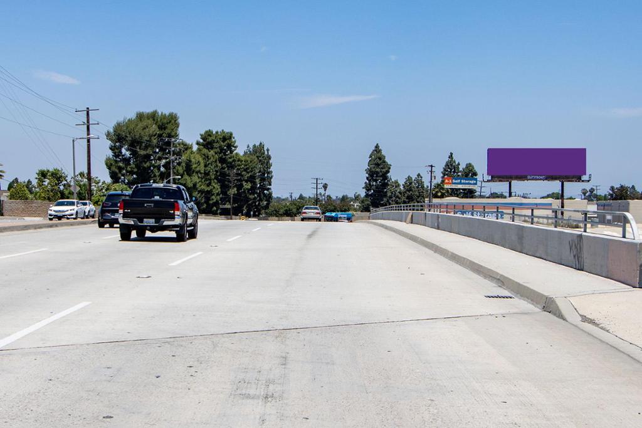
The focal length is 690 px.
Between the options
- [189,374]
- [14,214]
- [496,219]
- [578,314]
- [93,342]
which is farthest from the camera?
[14,214]

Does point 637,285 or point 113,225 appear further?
point 113,225

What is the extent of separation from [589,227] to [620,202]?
148 feet

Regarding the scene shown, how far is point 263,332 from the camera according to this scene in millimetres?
8539

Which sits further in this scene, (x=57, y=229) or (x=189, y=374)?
(x=57, y=229)

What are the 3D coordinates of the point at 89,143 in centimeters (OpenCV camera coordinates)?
(-2179, -666, 6500)

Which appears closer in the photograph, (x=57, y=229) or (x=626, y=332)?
(x=626, y=332)

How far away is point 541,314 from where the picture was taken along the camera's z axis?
10250 mm

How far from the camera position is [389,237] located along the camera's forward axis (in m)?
30.0

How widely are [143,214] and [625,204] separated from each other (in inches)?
1709

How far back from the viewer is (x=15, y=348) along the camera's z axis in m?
7.36

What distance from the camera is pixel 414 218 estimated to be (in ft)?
136

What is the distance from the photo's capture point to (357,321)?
9.38m

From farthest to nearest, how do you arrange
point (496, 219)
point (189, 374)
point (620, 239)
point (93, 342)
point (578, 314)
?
point (496, 219)
point (620, 239)
point (578, 314)
point (93, 342)
point (189, 374)

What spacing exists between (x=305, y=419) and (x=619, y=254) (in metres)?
8.71

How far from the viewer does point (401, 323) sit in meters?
9.28

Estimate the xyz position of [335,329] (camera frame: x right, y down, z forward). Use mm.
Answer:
(188, 1475, 8836)

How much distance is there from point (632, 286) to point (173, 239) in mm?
17319

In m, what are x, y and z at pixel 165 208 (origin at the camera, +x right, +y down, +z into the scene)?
(-5.15, -0.19, 22.84)

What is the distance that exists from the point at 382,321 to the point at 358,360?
87.2 inches

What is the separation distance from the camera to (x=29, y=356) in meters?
7.01

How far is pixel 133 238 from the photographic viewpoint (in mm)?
25062

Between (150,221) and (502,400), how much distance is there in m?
18.5
